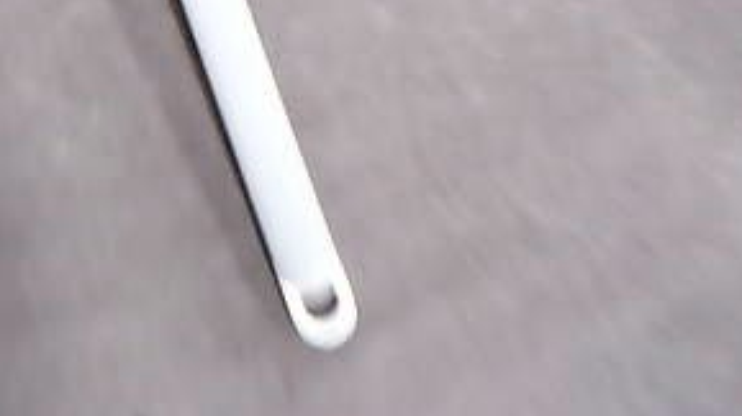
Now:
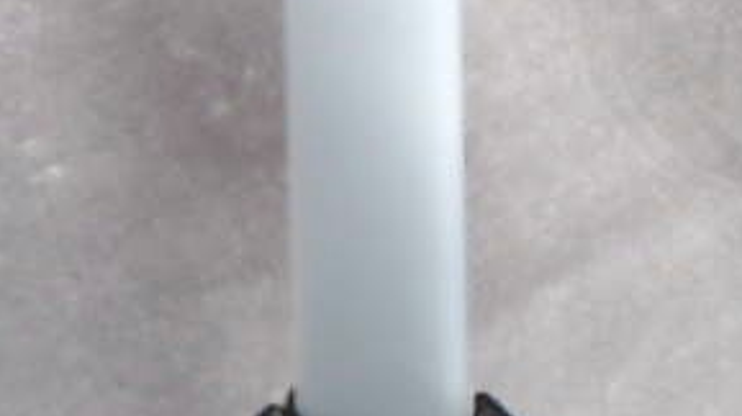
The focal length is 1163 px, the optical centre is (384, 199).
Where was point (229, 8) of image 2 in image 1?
[73, 53]
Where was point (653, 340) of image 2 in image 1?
[459, 384]
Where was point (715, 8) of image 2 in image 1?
[510, 100]
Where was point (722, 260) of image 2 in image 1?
[517, 316]
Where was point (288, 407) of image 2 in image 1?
on the gripper
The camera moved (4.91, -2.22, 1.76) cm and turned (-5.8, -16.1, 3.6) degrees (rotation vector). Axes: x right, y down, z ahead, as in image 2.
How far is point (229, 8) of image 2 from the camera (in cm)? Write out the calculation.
Same point in image 1: (73, 53)
Lens distortion: small
With the camera's turn undone = (73, 53) rotated by (5.8, 16.1, -3.6) degrees = (393, -52)
Parallax in x = 393 - 229 = 164 px
Pixels from centre = 393 - 384 = 9 px
Depth = (focal length * move right - pixels from centre * move ahead) / parallax = (1163 * 4.91 - 9 * 1.76) / 164 = (5710.33 - 15.84) / 164 = 5694.49 / 164 = 34.7 cm
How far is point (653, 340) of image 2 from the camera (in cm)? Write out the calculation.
Same point in image 1: (459, 384)
Lens distortion: small
With the camera's turn undone = (459, 384) rotated by (5.8, 16.1, -3.6) degrees = (808, 256)
Parallax in x = 808 - 653 = 155 px
Pixels from centre = 808 - 384 = 424 px
Depth = (focal length * move right - pixels from centre * move ahead) / parallax = (1163 * 4.91 - 424 * 1.76) / 155 = (5710.33 - 746.24) / 155 = 4964.09 / 155 = 32.0 cm
